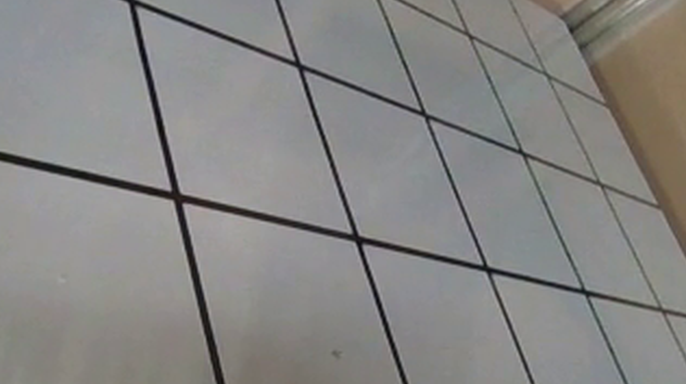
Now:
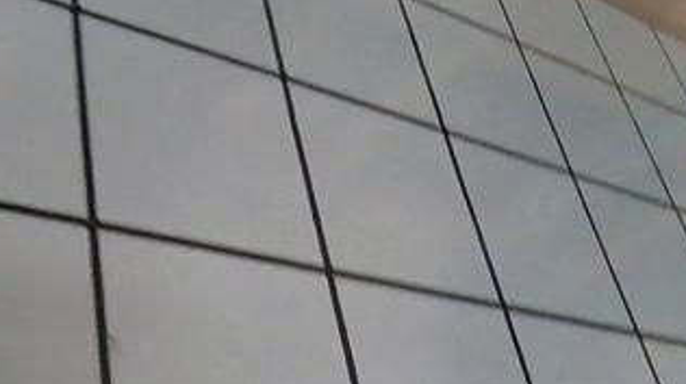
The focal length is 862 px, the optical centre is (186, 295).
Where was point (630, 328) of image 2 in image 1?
[480, 264]
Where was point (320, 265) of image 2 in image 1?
[167, 191]
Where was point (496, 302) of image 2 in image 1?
[349, 235]
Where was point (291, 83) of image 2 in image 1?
[140, 8]
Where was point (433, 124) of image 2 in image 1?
[288, 59]
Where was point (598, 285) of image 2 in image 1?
[450, 222]
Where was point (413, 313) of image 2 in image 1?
[265, 242]
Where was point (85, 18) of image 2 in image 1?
out of view
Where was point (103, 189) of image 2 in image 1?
out of view
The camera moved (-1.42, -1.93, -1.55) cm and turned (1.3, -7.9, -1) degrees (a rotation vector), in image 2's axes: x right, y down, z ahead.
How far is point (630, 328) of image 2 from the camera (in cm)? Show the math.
Match in image 1: (480, 264)
Lens distortion: small
Corrected for the turn = (480, 264) rotated by (-1.3, 7.9, 1) degrees = (620, 289)
Parallax in y = 289 - 328 = -39 px
Pixels from centre = 289 - 295 = -6 px
Depth = (focal length * move down - pixels from centre * move ahead) / parallax = (862 * (-1.93) - (-6) * (-1.55)) / (-39) = (-1663.66 - 9.3) / (-39) = -1672.96 / (-39) = 42.9 cm
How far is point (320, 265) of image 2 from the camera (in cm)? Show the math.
Match in image 1: (167, 191)
Lens distortion: small
Corrected for the turn = (167, 191) rotated by (-1.3, 7.9, 1) degrees = (288, 211)
Parallax in y = 211 - 265 = -54 px
Pixels from centre = 211 - 295 = -84 px
Depth = (focal length * move down - pixels from centre * move ahead) / parallax = (862 * (-1.93) - (-84) * (-1.55)) / (-54) = (-1663.66 - 130.2) / (-54) = -1793.86 / (-54) = 33.2 cm
